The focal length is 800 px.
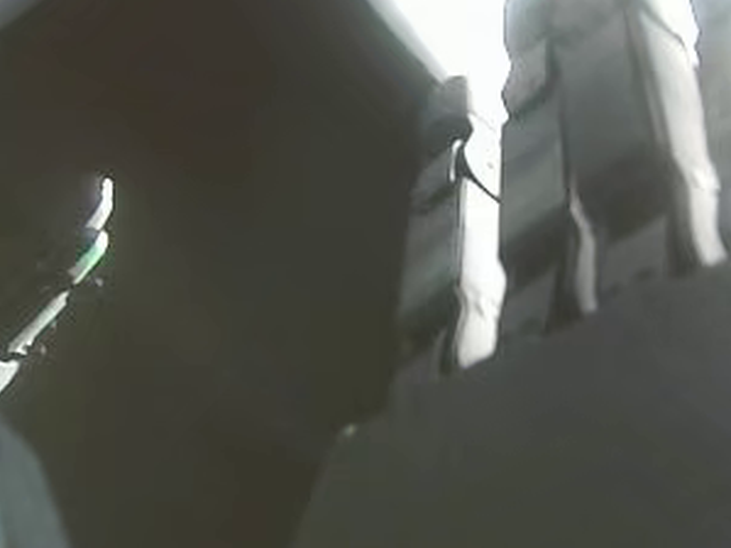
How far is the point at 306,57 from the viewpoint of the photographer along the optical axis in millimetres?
916

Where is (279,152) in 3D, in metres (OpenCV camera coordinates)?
(-0.094, -0.137, 0.936)

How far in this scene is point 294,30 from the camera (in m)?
0.92

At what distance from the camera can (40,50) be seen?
969mm

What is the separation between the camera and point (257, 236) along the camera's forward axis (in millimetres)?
953

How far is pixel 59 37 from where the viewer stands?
965 mm

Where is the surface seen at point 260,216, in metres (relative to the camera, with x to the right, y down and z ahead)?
(-0.116, -0.066, 0.950)

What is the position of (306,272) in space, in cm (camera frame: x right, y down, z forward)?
(-6.4, -0.2, 94.6)

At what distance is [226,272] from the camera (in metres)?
0.96

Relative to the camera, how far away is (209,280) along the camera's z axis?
96.7 centimetres

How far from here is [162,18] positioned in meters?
0.94

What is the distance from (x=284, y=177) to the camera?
0.94m
